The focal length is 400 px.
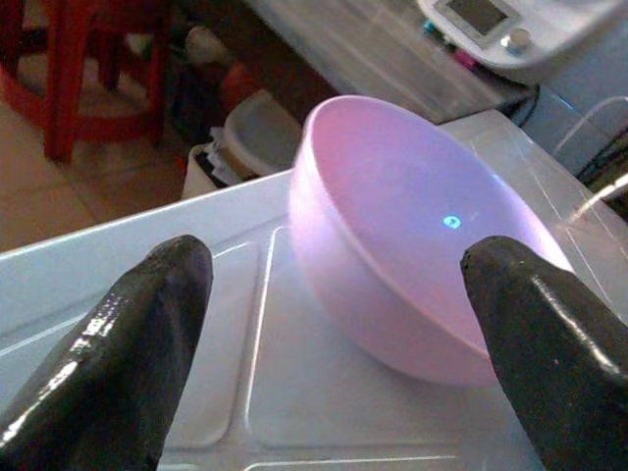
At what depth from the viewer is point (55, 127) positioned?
0.915m

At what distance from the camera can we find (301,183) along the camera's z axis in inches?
5.69

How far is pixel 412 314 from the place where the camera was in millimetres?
115

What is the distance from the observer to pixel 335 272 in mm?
131

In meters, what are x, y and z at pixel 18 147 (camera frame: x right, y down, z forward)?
(-0.714, -0.202, 0.946)

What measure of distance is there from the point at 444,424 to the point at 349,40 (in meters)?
0.396

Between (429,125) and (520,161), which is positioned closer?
(429,125)

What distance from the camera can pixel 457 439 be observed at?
15.8cm

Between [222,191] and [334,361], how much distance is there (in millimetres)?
91

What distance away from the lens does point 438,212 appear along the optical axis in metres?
0.214

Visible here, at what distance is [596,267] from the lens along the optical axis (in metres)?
0.368

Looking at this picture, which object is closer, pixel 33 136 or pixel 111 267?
pixel 111 267

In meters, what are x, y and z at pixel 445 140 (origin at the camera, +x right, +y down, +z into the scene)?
(0.071, -0.049, 0.213)

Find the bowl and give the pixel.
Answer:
(422, 255)

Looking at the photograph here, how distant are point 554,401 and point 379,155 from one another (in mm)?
155

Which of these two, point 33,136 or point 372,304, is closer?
point 372,304

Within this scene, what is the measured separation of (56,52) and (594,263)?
100.6 centimetres

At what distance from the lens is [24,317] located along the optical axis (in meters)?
0.110
